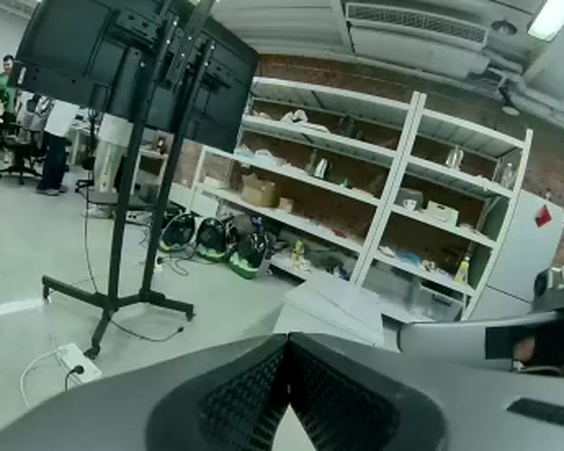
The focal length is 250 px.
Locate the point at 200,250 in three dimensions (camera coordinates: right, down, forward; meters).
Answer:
(-0.760, 0.238, 2.245)

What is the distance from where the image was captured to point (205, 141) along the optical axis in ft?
4.272

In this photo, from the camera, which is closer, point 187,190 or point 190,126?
point 190,126

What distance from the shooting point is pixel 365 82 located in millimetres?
2567

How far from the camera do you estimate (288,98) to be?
2.791m

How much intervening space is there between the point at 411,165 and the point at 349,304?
54.42 inches

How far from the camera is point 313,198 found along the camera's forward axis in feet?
9.492

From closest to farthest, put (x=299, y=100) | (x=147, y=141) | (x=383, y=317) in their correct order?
(x=383, y=317) < (x=299, y=100) < (x=147, y=141)

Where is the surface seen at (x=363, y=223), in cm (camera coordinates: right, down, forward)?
(91.1, -2.6, 269.0)

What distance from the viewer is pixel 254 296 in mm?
1943

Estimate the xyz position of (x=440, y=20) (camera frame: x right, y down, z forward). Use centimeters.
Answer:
(135.2, -174.3, 152.1)

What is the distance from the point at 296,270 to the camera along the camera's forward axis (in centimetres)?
231.1

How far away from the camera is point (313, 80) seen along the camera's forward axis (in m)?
2.810

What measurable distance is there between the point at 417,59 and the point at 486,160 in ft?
4.175

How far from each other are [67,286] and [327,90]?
243.6cm

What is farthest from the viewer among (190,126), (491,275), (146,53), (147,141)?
(147,141)

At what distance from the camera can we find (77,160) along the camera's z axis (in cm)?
285.4

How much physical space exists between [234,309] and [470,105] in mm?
3058

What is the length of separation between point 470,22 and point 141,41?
2423 millimetres

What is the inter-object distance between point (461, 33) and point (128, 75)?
2.487 metres

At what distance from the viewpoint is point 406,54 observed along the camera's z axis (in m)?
2.091

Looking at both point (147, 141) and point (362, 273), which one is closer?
point (362, 273)

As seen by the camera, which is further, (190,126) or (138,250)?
(138,250)
